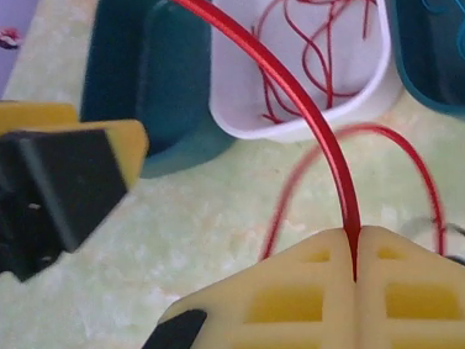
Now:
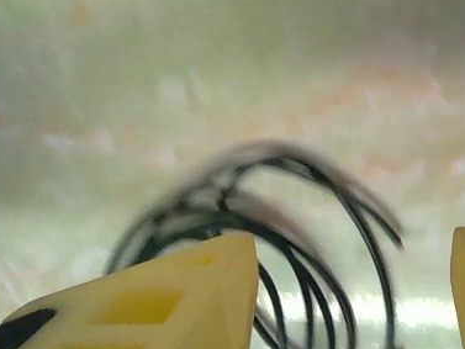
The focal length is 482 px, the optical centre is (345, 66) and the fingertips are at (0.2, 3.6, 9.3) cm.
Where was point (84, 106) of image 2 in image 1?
[339, 217]
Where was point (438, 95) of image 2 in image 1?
out of view
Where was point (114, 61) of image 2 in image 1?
[359, 193]
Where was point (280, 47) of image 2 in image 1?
[451, 194]
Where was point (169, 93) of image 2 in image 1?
[387, 214]
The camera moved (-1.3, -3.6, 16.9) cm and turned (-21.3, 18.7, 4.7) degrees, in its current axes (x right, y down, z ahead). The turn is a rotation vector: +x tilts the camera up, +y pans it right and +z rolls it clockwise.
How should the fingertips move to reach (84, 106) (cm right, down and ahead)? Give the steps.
Match in image 1: (339, 217)
Lens distortion: small
With the camera's turn undone = (339, 217) rotated by (21.3, -18.7, -4.7) degrees = (183, 41)
Parallax in x = 183 - 84 = 99 px
Pixels from centre = 183 - 345 = -162 px
Depth = (focal length × move right - pixels from centre × move ahead) / parallax = (482 × (-1.3) - (-162) × 16.9) / 99 = (-626.6 - (-2737.8)) / 99 = 2111.2 / 99 = 21.3 cm
Right of the camera = (x - centre x) × depth / focal length = (84 - 345) × 21.3 / 482 = -11.5 cm
Down from the camera = (y - centre y) × depth / focal length = (106 - 66) × 21.3 / 482 = 1.8 cm
From the fingertips = (right, down, depth) - fingertips = (-11.5, 1.8, 21.3) - (0.2, 3.6, 9.3) = (-11.7, -1.8, 12.0) cm
Between the fingers? no
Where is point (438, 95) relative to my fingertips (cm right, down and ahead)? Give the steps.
Match in image 1: out of view, so can't triangulate
Depth ≈ 18.7 cm
Right of the camera = (x - centre x) × depth / focal length = (438 - 345) × 18.7 / 482 = 3.6 cm
Down from the camera = (y - centre y) × depth / focal length = (95 - 66) × 18.7 / 482 = 1.1 cm
From the fingertips = (right, down, depth) - fingertips = (3.6, 1.1, 18.7) - (0.2, 3.6, 9.3) = (3.4, -2.5, 9.4) cm
Between the fingers? no
